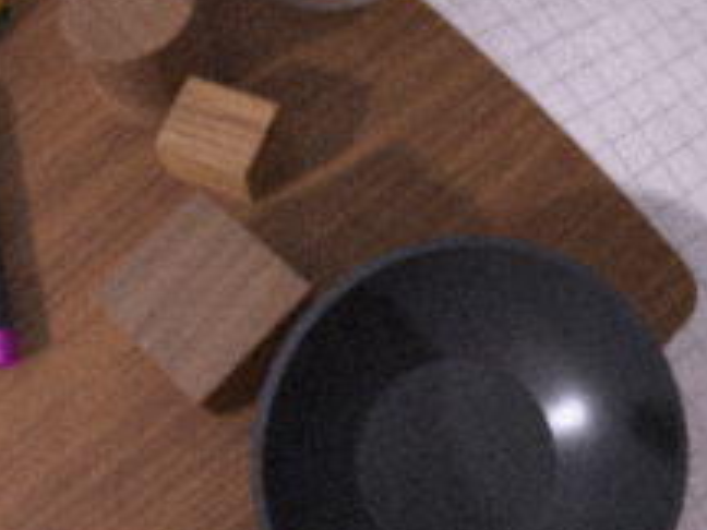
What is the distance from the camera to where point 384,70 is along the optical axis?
0.793 feet

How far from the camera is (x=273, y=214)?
0.225 metres

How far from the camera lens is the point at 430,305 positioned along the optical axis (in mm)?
201

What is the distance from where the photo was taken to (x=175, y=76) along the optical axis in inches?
8.31

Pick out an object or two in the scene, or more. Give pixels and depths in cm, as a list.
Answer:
- block (220, 139): 20.7 cm
- bowl (469, 459): 20.2 cm
- cylinder (139, 34): 19.5 cm

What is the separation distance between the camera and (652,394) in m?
0.181

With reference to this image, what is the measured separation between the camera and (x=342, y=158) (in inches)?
9.12
